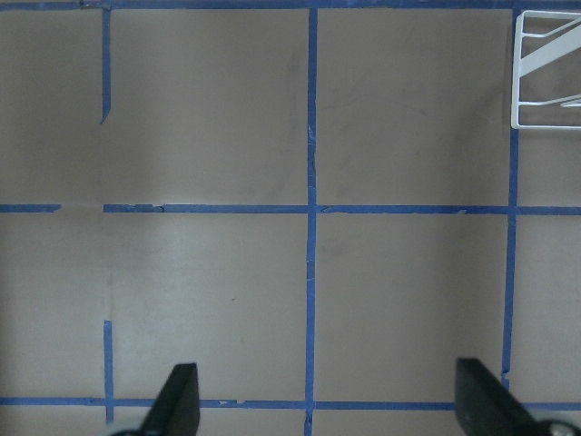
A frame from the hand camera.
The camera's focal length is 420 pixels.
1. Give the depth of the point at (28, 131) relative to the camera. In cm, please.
Around 50.2 centimetres.
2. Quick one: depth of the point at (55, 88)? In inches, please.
Around 19.6 inches.
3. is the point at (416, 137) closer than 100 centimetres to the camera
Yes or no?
Yes.
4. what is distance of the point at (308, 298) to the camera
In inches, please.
Around 20.1 inches.
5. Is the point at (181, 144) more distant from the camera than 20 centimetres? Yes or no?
Yes.
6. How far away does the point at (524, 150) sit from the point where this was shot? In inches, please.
Around 19.5 inches.
